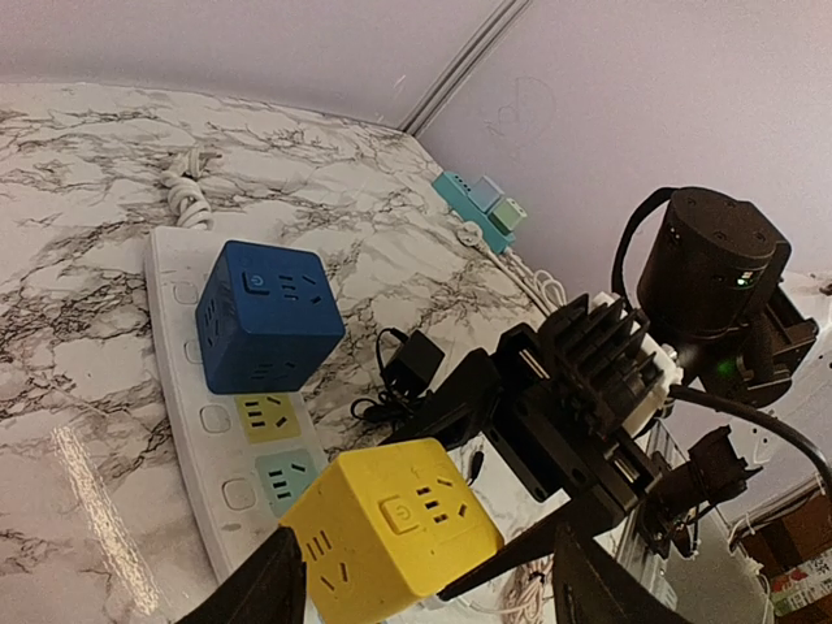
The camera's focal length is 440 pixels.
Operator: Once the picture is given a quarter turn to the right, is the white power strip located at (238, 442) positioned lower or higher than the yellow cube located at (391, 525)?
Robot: higher
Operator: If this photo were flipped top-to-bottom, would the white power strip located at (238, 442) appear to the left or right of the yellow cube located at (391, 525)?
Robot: left
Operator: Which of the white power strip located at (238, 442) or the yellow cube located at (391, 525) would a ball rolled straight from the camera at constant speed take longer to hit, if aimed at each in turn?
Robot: the white power strip
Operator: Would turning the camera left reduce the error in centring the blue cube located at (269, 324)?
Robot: yes
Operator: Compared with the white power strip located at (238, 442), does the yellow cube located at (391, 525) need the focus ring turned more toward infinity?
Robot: no
